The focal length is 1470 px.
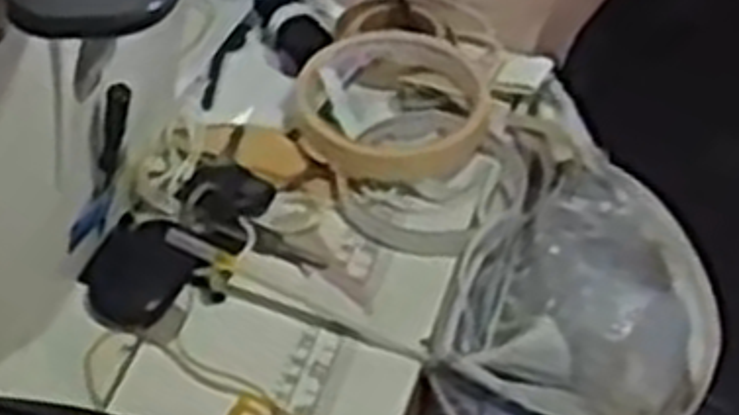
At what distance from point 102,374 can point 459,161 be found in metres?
0.189

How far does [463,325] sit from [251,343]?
9.0 centimetres

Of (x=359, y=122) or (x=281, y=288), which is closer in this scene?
(x=281, y=288)

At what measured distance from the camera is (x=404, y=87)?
0.709m

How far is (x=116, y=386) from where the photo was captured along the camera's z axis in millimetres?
582

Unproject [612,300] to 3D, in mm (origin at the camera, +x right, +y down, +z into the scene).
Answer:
(105, 40, 650)

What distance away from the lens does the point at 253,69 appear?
72.0 centimetres

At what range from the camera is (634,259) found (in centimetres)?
69.2

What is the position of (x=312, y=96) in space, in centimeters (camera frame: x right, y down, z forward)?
(-2.7, -5.2, 68.8)

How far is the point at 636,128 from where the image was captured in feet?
5.782

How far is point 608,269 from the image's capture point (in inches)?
26.91

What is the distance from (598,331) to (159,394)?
191 mm

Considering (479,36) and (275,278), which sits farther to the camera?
(479,36)

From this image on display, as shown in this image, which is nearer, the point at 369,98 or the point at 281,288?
the point at 281,288

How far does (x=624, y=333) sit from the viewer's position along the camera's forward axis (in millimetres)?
634

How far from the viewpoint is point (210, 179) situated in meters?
0.650

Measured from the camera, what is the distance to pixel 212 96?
69.3 centimetres

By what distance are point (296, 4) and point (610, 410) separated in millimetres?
254

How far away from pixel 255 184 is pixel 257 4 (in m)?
0.132

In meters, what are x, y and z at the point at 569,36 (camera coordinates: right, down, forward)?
(0.109, -0.094, 0.825)

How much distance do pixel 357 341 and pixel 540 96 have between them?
0.602 feet
